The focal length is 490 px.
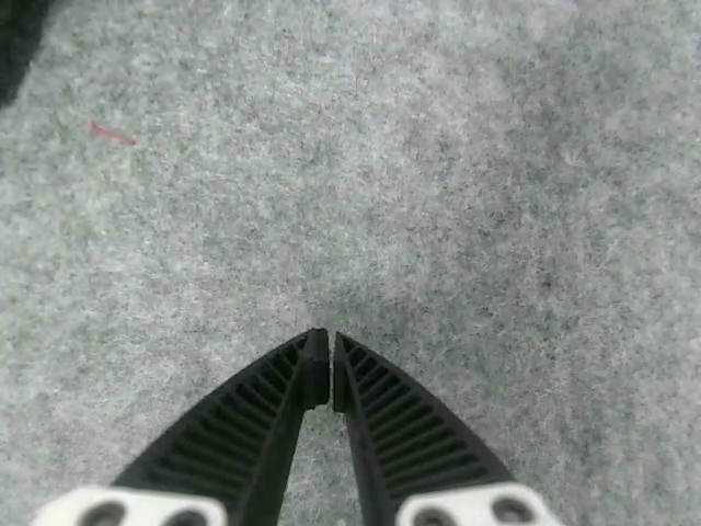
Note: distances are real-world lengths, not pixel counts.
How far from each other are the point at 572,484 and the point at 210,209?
0.129 metres

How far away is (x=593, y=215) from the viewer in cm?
14.6

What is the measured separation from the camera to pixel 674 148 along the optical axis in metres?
0.149

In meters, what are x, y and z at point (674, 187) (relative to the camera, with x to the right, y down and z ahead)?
(0.093, -0.022, 0.147)

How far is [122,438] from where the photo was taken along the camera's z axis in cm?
13.7

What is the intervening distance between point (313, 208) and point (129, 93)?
65 mm

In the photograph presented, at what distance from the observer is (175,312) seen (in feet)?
0.464

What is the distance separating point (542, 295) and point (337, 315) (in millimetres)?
60

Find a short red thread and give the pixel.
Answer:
[113, 134]

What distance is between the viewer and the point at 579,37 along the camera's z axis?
152 millimetres

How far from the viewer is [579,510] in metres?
0.137

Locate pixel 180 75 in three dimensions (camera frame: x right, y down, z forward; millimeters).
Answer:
(-54, -57, 149)

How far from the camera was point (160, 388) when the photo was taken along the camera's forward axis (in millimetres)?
139

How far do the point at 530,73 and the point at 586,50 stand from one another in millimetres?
19

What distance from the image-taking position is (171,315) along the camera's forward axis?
0.141 meters
